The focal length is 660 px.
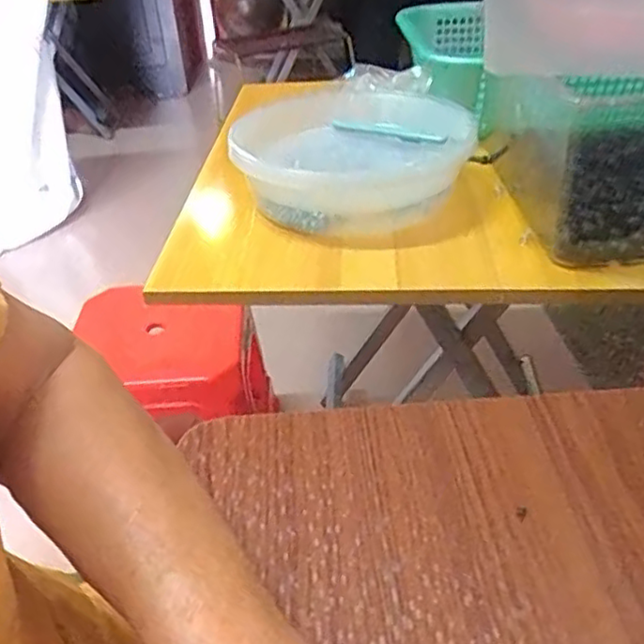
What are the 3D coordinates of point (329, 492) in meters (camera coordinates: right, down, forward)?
(0.003, 0.085, 0.329)

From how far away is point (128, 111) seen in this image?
7.998 feet

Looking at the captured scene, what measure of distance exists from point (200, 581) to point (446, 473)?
15.8 cm

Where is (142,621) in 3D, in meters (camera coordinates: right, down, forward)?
(-0.059, 0.098, 0.211)

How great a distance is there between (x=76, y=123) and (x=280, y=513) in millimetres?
2198

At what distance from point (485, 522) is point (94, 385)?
0.625ft

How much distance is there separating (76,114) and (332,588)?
2.213 metres

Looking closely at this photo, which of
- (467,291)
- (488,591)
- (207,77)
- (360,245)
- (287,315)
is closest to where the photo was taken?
(488,591)

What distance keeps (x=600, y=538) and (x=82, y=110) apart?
220.8 centimetres

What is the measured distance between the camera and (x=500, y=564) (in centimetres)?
29.4

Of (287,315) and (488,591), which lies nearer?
(488,591)

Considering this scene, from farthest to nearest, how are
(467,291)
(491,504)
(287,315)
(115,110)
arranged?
(115,110), (287,315), (467,291), (491,504)

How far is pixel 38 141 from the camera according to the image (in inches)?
64.21

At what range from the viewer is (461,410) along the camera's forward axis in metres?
0.377

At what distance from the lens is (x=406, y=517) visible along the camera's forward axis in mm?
315

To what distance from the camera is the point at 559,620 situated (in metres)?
0.273

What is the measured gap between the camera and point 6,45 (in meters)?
1.550

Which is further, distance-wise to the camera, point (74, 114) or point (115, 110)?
point (115, 110)

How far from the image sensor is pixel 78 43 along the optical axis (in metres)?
2.351

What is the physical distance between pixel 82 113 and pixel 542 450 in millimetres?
2161

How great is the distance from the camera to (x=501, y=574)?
11.43 inches

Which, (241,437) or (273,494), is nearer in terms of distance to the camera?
(273,494)

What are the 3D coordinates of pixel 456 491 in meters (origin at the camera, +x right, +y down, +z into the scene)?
(0.066, 0.083, 0.326)
